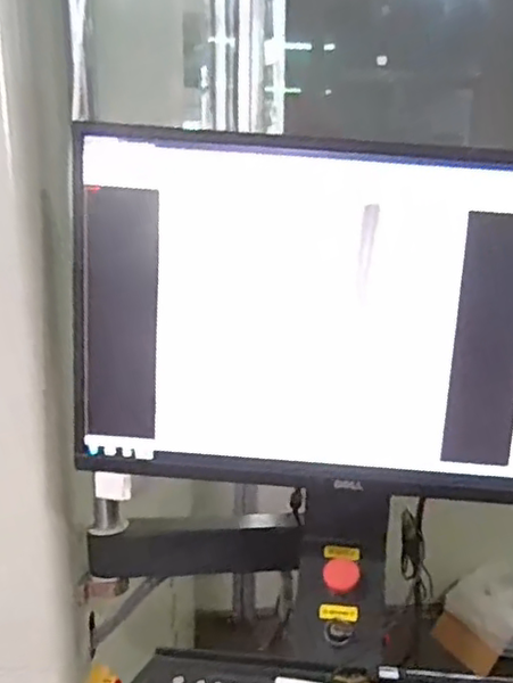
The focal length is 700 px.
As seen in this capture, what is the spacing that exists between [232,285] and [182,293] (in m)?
0.05

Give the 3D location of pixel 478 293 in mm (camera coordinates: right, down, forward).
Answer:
(205, -43, 650)

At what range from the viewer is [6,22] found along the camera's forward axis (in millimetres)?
716

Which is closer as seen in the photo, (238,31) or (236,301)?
(236,301)

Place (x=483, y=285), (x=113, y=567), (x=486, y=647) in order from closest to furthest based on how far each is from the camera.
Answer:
(x=483, y=285)
(x=113, y=567)
(x=486, y=647)

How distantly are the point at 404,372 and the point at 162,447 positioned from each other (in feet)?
0.82

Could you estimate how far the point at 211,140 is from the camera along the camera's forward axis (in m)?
0.67

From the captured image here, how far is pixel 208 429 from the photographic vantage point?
70.0 centimetres

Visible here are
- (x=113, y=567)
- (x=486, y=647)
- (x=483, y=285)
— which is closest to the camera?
(x=483, y=285)

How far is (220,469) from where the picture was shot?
71.2 cm

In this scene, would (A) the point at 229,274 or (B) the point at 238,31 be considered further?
(B) the point at 238,31

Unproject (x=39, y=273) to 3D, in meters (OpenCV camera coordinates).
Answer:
(-0.221, -0.066, 0.754)

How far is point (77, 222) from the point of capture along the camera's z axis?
2.236 ft

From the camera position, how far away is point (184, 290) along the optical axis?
689 millimetres

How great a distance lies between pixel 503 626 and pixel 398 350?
57.31 inches

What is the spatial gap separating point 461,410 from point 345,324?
13.9 centimetres

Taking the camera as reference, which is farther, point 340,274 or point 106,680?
point 106,680

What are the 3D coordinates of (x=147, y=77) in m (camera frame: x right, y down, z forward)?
(-0.218, -0.528, 1.550)

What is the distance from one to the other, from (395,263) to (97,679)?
26.44 inches

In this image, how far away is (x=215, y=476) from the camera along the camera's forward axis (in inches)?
28.41

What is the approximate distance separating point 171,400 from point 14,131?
0.972ft

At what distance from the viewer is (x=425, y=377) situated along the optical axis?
67.6 cm

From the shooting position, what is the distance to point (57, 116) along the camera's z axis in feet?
2.49
